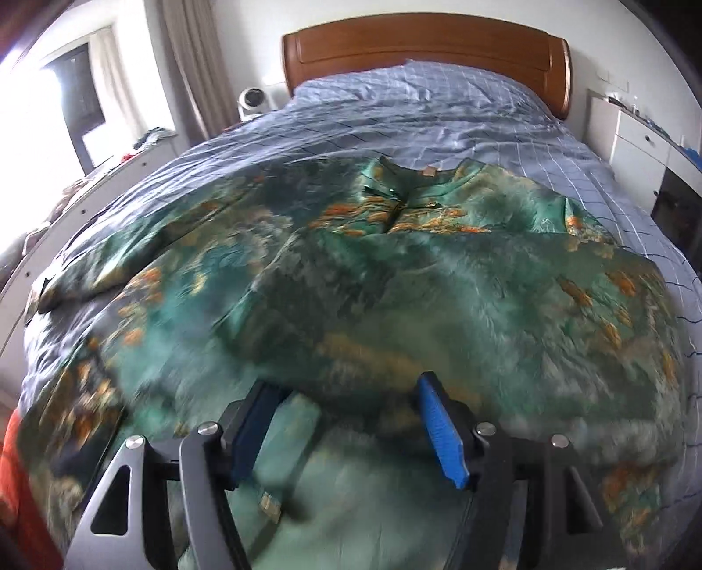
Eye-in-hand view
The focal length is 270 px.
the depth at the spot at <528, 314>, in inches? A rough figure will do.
The spot at <528, 314> sits about 6in away.

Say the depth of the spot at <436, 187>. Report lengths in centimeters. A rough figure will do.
Around 29cm.

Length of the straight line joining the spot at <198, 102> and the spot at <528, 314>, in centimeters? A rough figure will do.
That's roughly 243cm.

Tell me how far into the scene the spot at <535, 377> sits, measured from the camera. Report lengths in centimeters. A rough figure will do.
The spot at <535, 377> sits about 12cm away.

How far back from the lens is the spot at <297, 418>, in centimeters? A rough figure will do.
Somewhere near 13cm.

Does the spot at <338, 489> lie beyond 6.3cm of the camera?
Yes.

